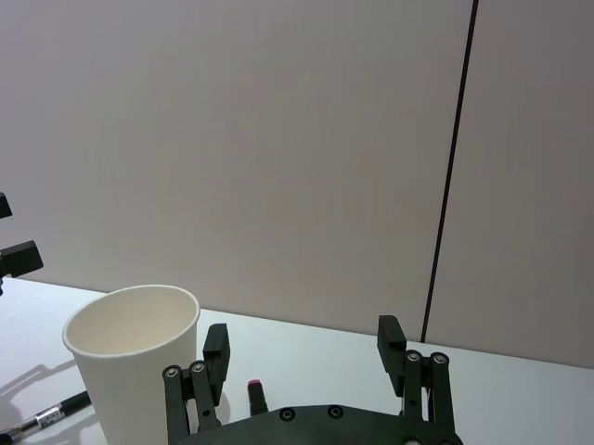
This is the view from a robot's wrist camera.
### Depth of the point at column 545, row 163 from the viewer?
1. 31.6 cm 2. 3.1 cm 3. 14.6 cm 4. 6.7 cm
1. 31.6 cm

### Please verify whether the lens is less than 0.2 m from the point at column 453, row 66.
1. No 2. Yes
1. No

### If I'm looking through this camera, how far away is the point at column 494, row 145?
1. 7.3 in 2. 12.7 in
2. 12.7 in

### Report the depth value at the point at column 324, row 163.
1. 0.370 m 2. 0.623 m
1. 0.370 m

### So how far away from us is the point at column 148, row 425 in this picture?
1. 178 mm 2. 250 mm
2. 250 mm

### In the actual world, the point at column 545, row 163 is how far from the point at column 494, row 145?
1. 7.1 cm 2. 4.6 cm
2. 4.6 cm

